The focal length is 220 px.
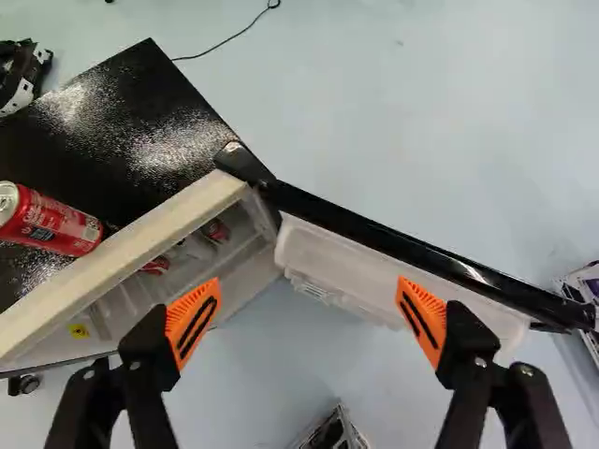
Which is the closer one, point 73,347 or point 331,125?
point 73,347

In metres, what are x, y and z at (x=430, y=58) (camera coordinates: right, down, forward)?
(0.891, -1.261, 1.599)

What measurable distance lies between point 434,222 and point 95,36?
282.3cm

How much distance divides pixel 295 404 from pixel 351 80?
1.875m

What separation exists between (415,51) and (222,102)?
1436 millimetres

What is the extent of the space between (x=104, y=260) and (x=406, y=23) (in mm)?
2439

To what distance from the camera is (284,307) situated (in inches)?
40.62

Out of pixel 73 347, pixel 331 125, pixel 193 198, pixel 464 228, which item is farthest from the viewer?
pixel 331 125

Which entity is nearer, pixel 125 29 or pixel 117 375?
pixel 117 375

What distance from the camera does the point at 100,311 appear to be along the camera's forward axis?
18.54 inches

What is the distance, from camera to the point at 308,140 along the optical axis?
1.354 meters

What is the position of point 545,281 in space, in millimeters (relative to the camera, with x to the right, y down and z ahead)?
(1196, 247, 1096)

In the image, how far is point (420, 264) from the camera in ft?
0.998

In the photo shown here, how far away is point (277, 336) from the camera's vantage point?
99.2 cm

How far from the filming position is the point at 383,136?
1370 millimetres

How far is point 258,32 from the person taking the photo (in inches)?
65.96

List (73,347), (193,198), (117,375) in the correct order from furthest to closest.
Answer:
(73,347)
(193,198)
(117,375)

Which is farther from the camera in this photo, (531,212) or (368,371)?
(531,212)

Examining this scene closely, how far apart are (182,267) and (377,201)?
977 mm

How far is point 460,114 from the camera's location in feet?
4.696

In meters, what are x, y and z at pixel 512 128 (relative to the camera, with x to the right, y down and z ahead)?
(1.306, -0.663, 1.401)

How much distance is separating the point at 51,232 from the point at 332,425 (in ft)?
3.305

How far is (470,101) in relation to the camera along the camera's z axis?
147.1 centimetres
